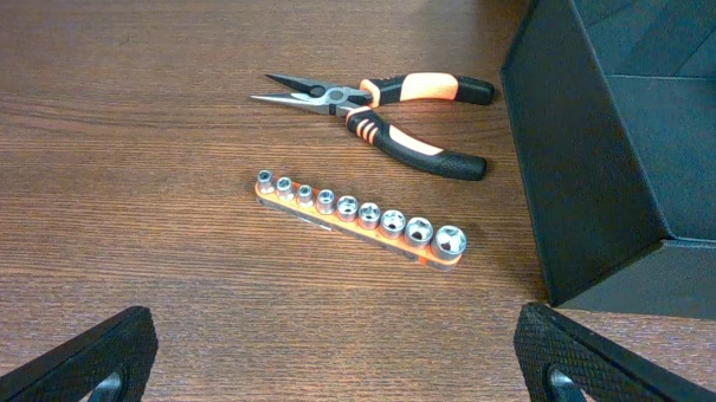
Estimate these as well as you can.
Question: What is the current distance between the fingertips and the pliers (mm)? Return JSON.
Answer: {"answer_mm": 193}

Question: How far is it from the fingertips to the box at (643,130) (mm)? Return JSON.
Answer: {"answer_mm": 269}

